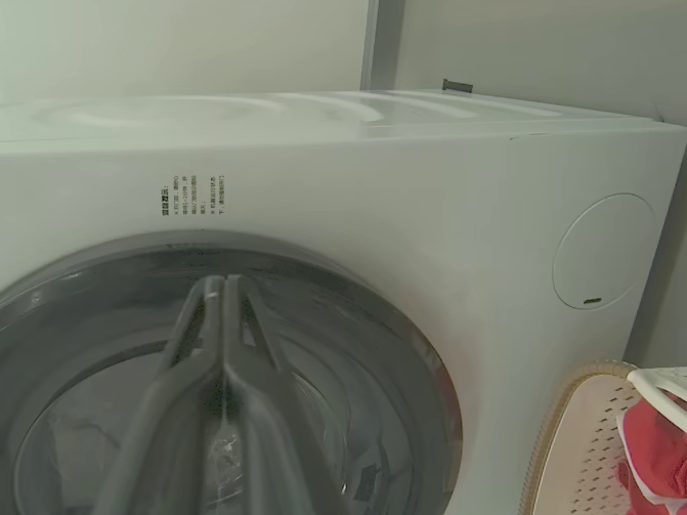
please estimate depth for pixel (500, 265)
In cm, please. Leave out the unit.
47.4
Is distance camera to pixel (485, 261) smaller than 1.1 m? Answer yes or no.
yes
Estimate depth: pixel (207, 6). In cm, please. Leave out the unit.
89.7
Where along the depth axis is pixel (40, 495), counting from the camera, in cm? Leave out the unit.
40.8
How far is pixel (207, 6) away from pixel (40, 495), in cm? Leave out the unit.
82.8
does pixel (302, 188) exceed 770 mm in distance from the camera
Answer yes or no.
no
